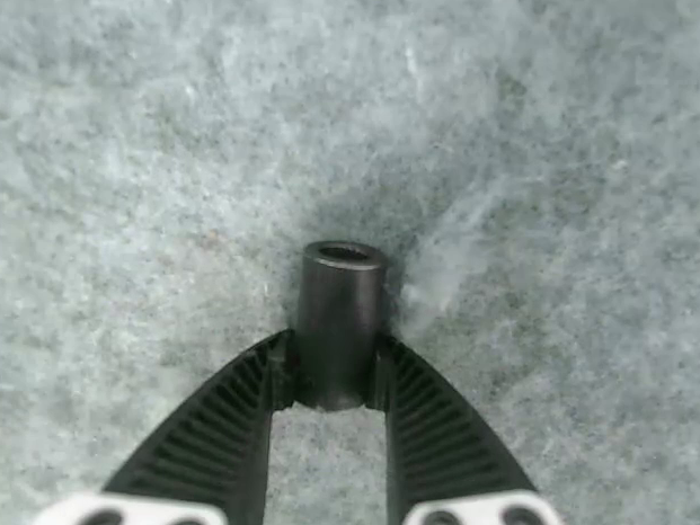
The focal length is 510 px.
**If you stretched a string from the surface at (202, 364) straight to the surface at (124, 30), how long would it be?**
8 cm

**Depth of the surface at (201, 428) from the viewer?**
9 cm

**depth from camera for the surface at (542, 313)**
12 cm

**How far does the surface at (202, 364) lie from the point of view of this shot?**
13 cm

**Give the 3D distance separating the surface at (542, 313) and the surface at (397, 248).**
4 cm

